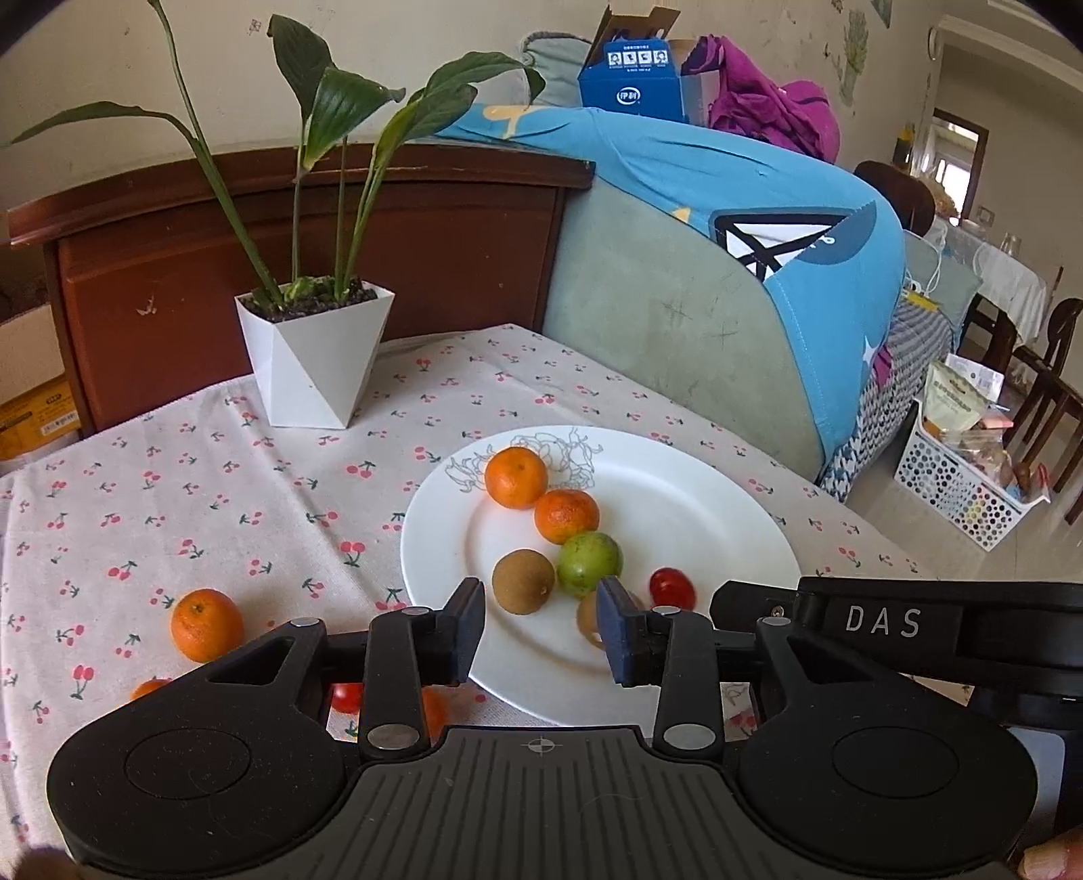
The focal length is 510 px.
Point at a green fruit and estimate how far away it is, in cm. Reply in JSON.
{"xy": [592, 557], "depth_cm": 21.6}
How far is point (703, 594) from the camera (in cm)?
23.9
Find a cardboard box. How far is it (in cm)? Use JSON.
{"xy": [629, 72], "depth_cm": 46.1}
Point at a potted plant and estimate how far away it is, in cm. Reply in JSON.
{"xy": [310, 331], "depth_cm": 26.3}
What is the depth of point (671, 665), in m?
0.081
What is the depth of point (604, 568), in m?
0.216
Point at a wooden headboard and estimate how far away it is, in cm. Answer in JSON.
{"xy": [148, 267], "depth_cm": 23.7}
